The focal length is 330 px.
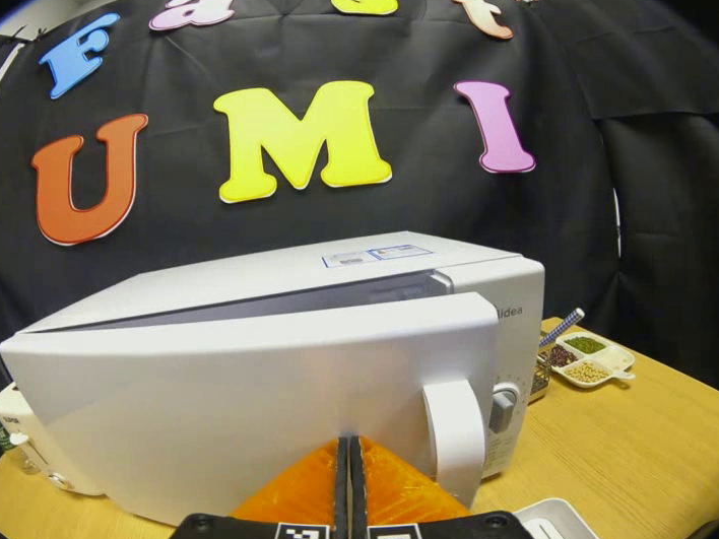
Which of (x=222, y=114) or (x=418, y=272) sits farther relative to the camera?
(x=222, y=114)

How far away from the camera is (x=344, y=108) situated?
2.043ft

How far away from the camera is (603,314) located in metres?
0.719

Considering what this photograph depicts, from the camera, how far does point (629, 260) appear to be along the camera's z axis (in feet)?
2.122

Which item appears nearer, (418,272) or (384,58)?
(418,272)

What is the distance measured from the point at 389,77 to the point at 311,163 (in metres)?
0.319

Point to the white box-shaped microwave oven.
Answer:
[360,278]

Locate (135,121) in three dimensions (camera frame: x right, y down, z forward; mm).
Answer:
(-465, -370, 495)

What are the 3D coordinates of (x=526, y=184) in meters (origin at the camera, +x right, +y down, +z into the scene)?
(0.395, -0.238, 0.677)

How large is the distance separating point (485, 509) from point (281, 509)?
24.5 centimetres

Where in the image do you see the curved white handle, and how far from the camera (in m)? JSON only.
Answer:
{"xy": [455, 435], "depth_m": 0.108}

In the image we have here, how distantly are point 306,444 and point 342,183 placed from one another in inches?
22.99

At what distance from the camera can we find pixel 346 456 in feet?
0.362

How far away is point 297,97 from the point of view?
598 mm

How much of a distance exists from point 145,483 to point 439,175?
0.727 meters

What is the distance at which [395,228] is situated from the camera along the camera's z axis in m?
0.659

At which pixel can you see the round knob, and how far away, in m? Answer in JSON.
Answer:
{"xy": [504, 407], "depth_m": 0.180}

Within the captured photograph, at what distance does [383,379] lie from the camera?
124mm

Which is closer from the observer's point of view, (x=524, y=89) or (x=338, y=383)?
(x=338, y=383)

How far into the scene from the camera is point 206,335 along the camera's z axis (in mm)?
117
